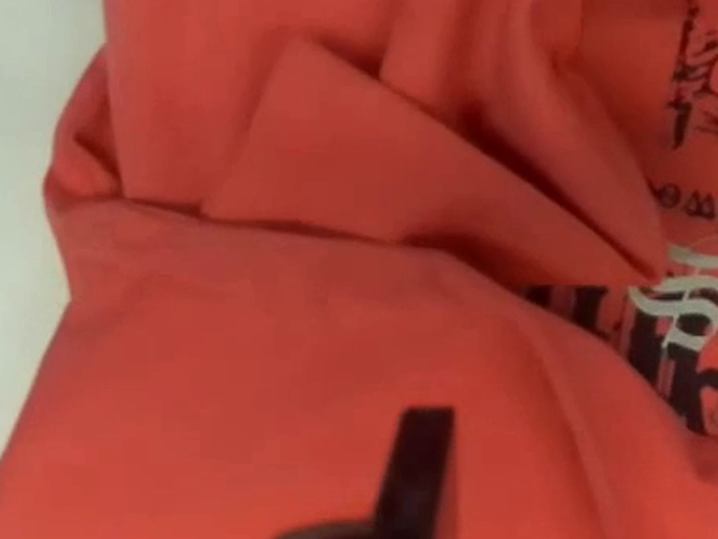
Input: For the log: distance between point (694, 123) and the shirt at (406, 362) in centimetres?
Output: Just about 8.5 cm.
Input: For this image, determine the depth of the shirt at (406, 362). [centimetres]
Output: Close to 25.6 cm.
Input: Tell me how far it is between point (85, 24) and point (2, 199). [centimetres]
Output: I'd say 4.6 cm.
Input: What is the distance between the camera and point (2, 199) in centimetres?
Output: It's 29.8 cm away.
Input: Checking: how far is point (205, 83) from my camera right now in centimetres?
Output: Close to 26.6 cm.
Input: Determine whether point (266, 336) is located at a distance greater than 65 cm from the camera.
Output: nope
Input: Point (311, 295) closer than 16 cm to the lens?
Output: nope
Input: Give me the range from the camera to point (155, 103). [centimetres]
Output: Roughly 26.9 cm from the viewpoint.
